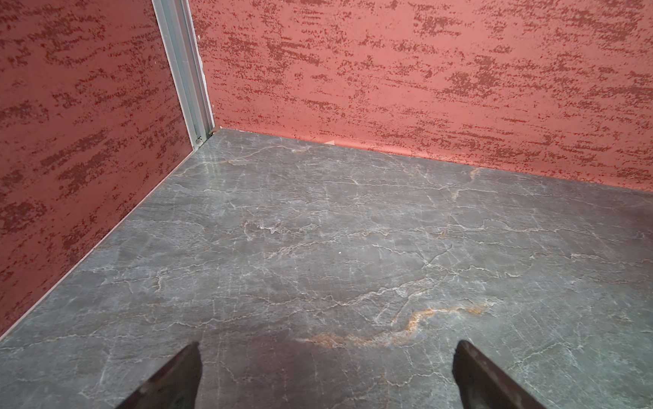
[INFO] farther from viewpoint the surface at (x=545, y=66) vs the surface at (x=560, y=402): the surface at (x=545, y=66)
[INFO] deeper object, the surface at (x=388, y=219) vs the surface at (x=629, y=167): the surface at (x=629, y=167)
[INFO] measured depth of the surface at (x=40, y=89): 23.4 centimeters
